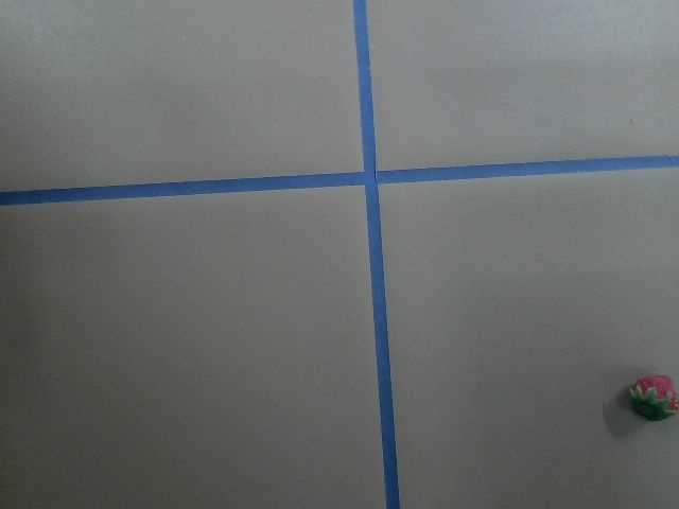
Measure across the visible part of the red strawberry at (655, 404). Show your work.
Actual span ≈ 3.0 cm
Opposite edges: (651, 376), (658, 420)
Apparent span = sqrt((658 - 651)^2 + (420 - 376)^2) = 45 px
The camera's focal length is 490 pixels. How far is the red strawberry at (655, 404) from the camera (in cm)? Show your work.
Distance from the camera = focal length * actual span / apparent span = 490 * 3.0 / 45 = 32.7 cm
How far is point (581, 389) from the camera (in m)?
0.370
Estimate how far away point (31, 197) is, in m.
0.360
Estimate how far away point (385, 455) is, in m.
0.363
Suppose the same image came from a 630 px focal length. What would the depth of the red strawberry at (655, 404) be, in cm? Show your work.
Distance from the camera = focal length * actual span / apparent span = 630 * 3.0 / 45 = 42.0 cm
